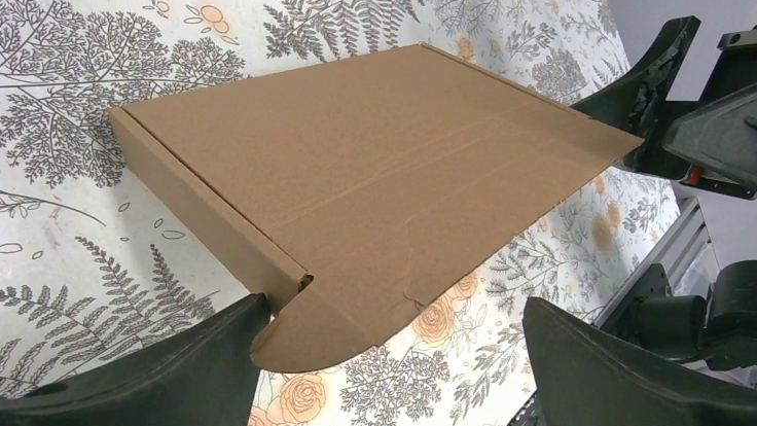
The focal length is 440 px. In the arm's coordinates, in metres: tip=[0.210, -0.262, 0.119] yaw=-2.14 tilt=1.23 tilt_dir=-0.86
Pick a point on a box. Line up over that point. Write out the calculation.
Box: at (353, 172)
Spot straight below the gripper: (398, 304)
Gap right in the picture: about -0.007 m
Gap up in the picture: about 0.052 m
Picture right, in the arm's axes = (cos(yaw), sin(yaw)) = (cos(-2.14), sin(-2.14)) = (-0.539, -0.842)
Picture up, in the arm's axes = (-sin(yaw), cos(yaw)) = (0.842, -0.539)
Move = gap right * picture right + gap up * picture up = -0.007 * (-0.539, -0.842) + 0.052 * (0.842, -0.539) = (0.048, -0.022) m
New position = tip + move = (0.210, -0.262) + (0.048, -0.022) = (0.258, -0.284) m
Length of the move = sqrt(0.048^2 + (-0.022)^2) = 0.053 m
Lined up to begin with (within 0.02 m)? 0.053 >= 0.02, so no
